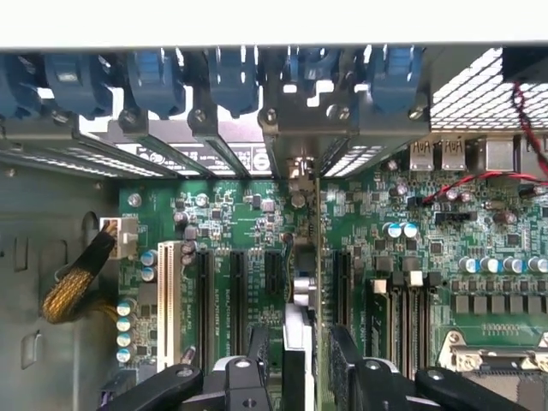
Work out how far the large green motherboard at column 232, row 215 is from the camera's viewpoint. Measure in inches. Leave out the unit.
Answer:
8
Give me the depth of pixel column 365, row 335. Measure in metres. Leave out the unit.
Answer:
0.20
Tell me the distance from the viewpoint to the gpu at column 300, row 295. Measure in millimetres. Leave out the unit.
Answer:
145
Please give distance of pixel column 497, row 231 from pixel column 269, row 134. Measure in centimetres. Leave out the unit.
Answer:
18
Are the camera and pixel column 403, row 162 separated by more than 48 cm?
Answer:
no
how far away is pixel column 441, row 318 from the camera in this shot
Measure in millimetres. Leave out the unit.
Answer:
201
